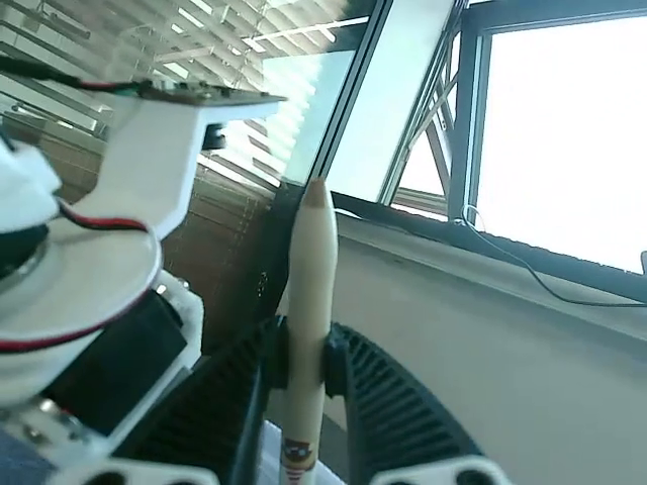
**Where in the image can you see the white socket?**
I can't tell, because I don't see any white socket.

**Find a pen and give the pixel.**
(308, 292)

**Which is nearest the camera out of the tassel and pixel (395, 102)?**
I don't see a tassel.

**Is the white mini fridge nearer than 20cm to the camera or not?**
The camera can't see the white mini fridge from here.

